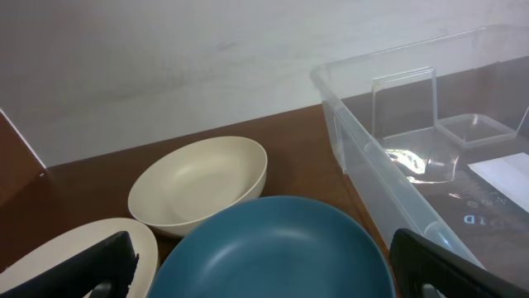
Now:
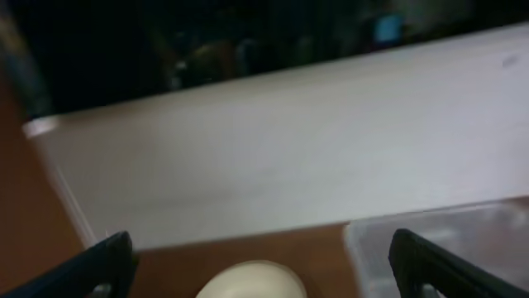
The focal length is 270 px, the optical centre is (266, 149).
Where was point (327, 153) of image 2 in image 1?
[289, 19]
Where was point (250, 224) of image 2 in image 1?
[210, 118]
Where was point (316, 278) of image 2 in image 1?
[281, 151]
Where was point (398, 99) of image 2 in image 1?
out of view
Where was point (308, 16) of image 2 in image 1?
out of view
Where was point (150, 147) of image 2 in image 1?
[74, 23]
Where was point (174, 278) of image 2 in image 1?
[124, 174]
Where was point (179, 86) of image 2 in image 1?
out of view
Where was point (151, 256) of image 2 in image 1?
[100, 162]
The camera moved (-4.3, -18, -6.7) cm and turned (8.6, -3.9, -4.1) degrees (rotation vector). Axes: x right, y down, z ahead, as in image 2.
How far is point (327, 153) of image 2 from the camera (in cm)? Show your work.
Same point in image 1: (289, 19)
Lens distortion: small
Corrected for the turn = (289, 19) rotated by (-8.6, 3.9, 4.1) degrees = (313, 67)
Disparity in y = 67 − 153 = -86 px
Pixels from centre = 67 − 149 = -82 px
Depth = (focal length × move down − pixels from centre × move ahead) / disparity = (270 × (-18) − (-82) × (-6.7)) / (-86) = (-4860 − 549.4) / (-86) = -5409.4 / (-86) = 62.9 cm
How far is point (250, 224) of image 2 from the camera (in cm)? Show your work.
Same point in image 1: (210, 118)
Lens distortion: small
Corrected for the turn = (210, 118) rotated by (-8.6, 3.9, 4.1) degrees = (230, 156)
Disparity in y = 156 − 224 = -68 px
Pixels from centre = 156 − 149 = 7 px
Depth = (focal length × move down − pixels from centre × move ahead) / disparity = (270 × (-18) − 7 × (-6.7)) / (-68) = (-4860 − (-46.9)) / (-68) = -4813.1 / (-68) = 70.8 cm
